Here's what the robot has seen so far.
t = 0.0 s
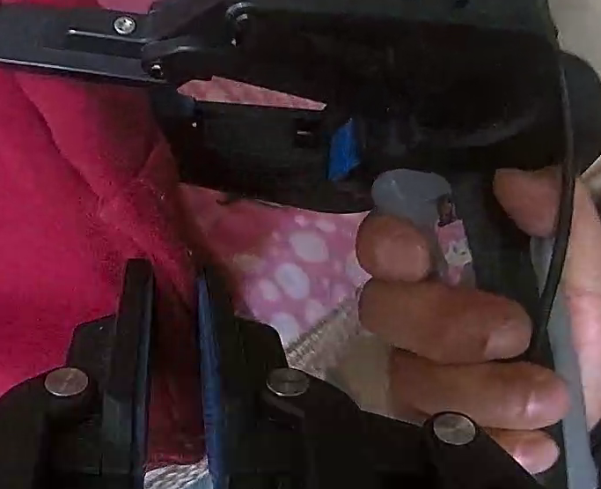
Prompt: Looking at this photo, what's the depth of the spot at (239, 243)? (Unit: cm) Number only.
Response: 29.7

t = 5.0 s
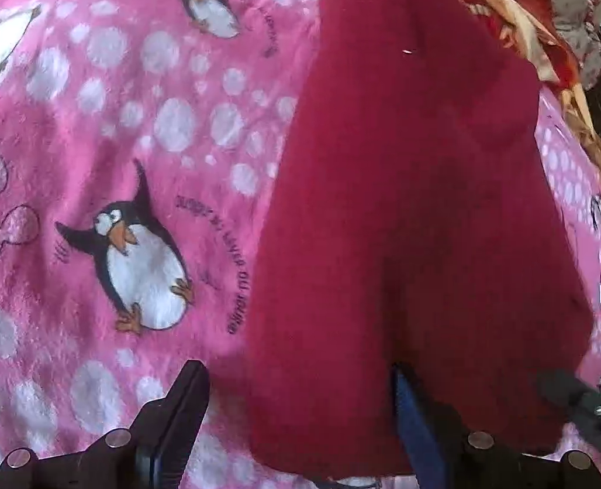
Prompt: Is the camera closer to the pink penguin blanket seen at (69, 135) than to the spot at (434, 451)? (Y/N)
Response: N.

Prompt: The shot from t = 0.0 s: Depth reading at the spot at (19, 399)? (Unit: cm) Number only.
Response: 7.2

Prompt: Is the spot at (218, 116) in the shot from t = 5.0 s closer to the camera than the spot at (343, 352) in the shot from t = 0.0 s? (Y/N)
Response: Y.

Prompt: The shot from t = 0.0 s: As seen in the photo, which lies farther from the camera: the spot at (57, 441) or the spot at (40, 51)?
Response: spot at (40, 51)

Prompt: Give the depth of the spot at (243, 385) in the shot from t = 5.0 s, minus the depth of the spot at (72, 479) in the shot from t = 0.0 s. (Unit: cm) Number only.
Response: 5.7

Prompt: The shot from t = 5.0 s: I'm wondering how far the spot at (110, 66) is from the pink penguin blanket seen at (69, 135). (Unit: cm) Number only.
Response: 3.5

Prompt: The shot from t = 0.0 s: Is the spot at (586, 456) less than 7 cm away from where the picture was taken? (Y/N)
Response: N.

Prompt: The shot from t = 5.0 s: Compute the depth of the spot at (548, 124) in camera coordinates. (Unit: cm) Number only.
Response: 30.4

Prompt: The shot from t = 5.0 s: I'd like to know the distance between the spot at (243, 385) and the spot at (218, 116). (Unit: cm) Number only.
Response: 11.1

